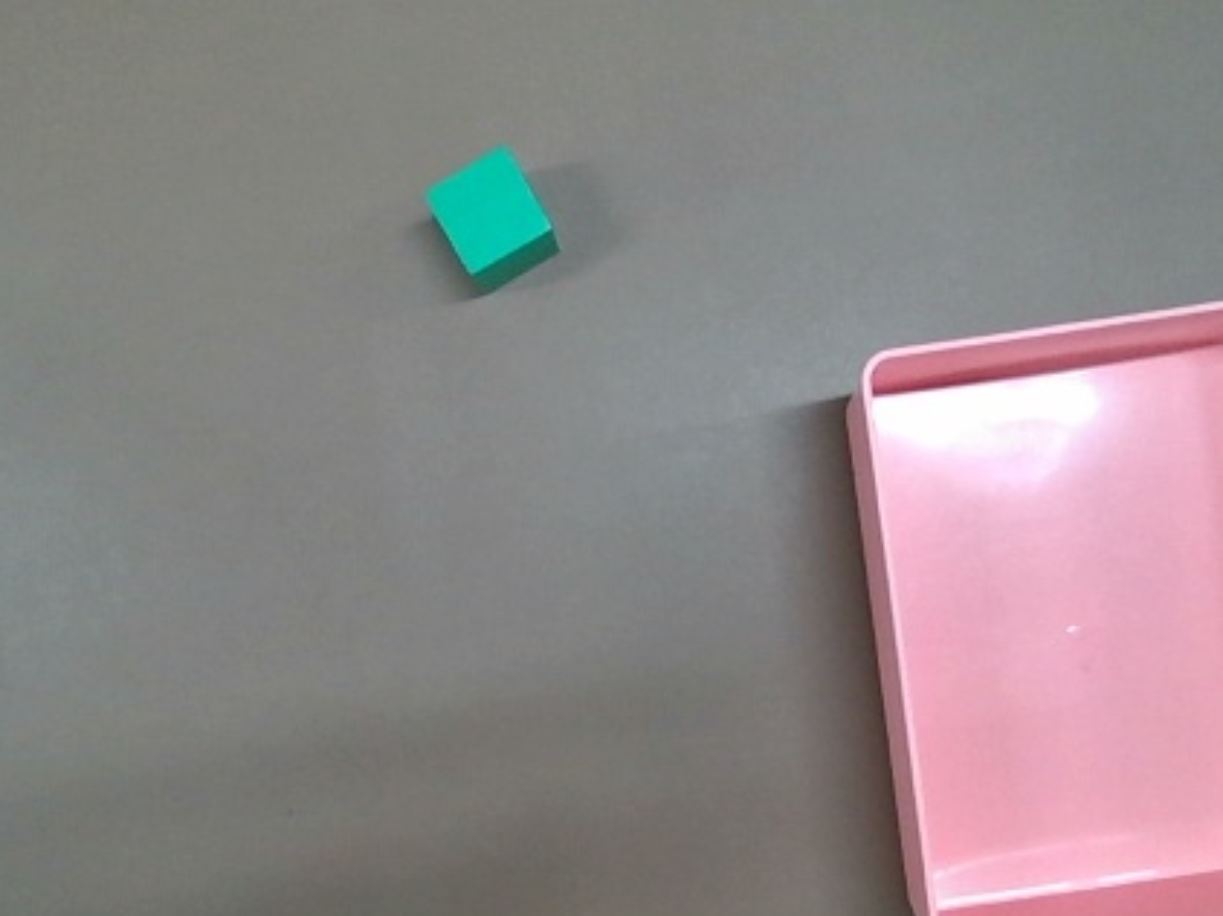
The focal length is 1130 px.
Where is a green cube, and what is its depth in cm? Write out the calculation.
Pixel: (491, 215)
Edge pixels: (464, 169), (522, 270)
Apparent size = sqrt((522 - 464)^2 + (270 - 169)^2) = 116 px
True size ≈ 5.7 cm
Distance from the camera = focal length * true size / apparent size = 1130 * 5.7 / 116 = 55.5 cm
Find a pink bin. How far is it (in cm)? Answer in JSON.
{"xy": [1128, 514], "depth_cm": 62.5}
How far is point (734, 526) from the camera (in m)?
0.628
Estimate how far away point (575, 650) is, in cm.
63.7
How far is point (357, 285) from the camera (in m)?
0.617
